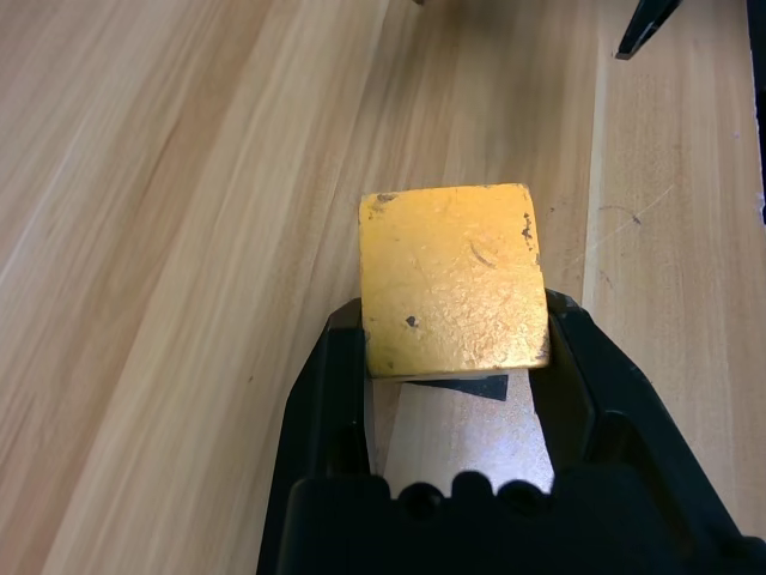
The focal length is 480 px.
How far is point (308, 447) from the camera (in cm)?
8.0
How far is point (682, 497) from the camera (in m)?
0.066
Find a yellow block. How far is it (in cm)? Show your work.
Position in the image: (453, 292)
Endpoints: (362, 287), (541, 276)
Span in pixels = √((541 − 362)² + (287 − 276)²) = 179 px
Actual span ≈ 4.3 cm
Depth = focal length × actual span / span in pixels = 480 × 4.3 / 179 = 11.5 cm
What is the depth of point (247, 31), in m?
0.311
